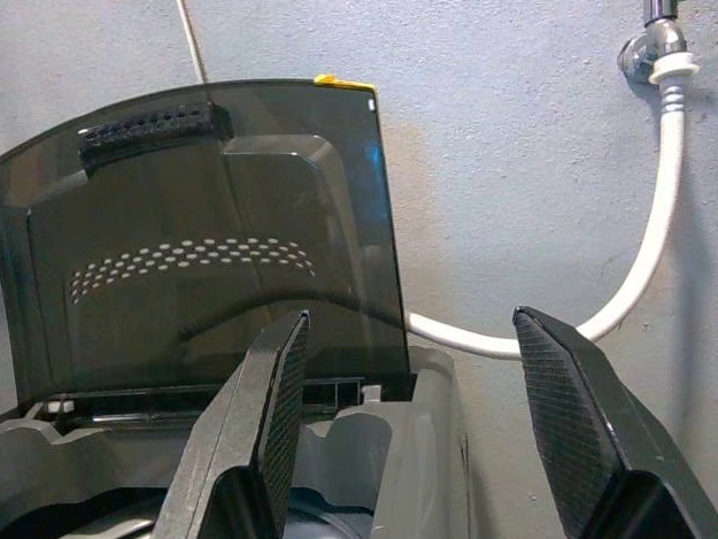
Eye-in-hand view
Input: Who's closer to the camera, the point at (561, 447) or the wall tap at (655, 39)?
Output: The point at (561, 447).
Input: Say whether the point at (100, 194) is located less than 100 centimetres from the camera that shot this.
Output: Yep.
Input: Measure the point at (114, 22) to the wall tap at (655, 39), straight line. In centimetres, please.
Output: 62.6 centimetres.
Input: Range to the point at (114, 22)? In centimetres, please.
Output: 59.6 centimetres.
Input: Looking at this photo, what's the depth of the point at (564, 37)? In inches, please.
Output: 18.9 inches.
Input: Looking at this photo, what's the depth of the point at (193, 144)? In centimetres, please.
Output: 42.0 centimetres.
